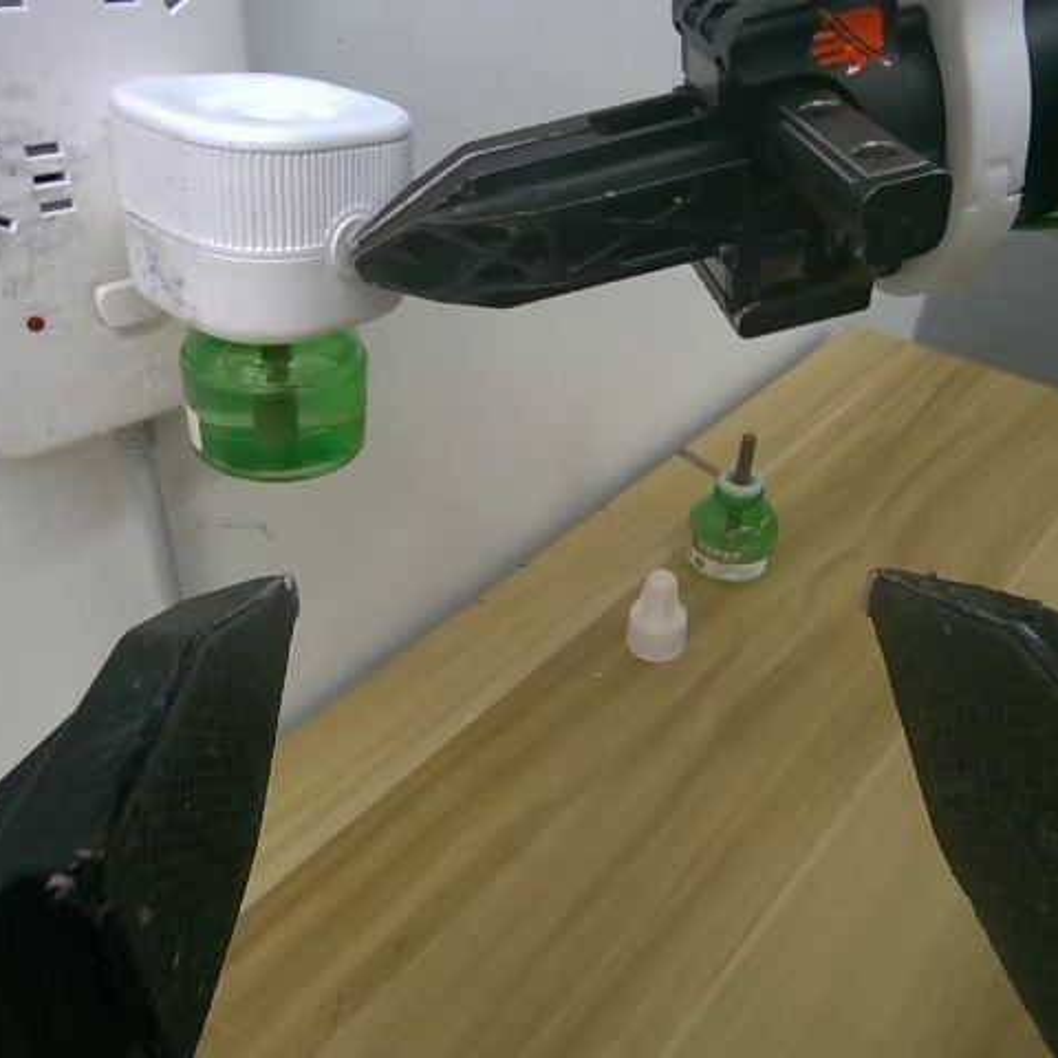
Not the length, the width: how wide is the small white cap at (657, 629)?
A: 2.5 cm
B: 1.3 cm
Answer: A: 2.5 cm
So how far away from us is the small white cap at (657, 629) in this picture?
A: 70.9 cm
B: 39.7 cm
Answer: B: 39.7 cm
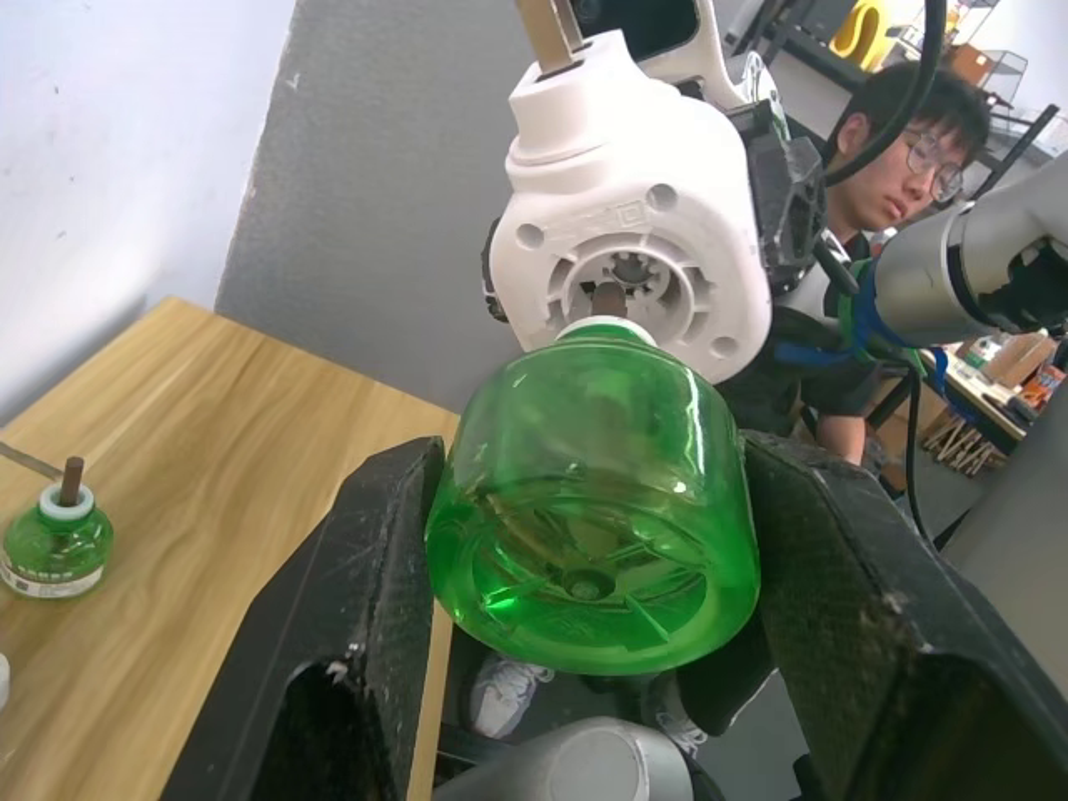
Not the length, the width: how wide is the translucent green liquid bottle at (591, 546)?
A: 1.9 cm
B: 0.4 cm
C: 4.0 cm
D: 0.9 cm
Answer: C: 4.0 cm
So how far away from us is the brown wick at (72, 474) in this picture?
A: 6.7 cm
B: 65.7 cm
C: 14.3 cm
D: 30.7 cm
Answer: D: 30.7 cm
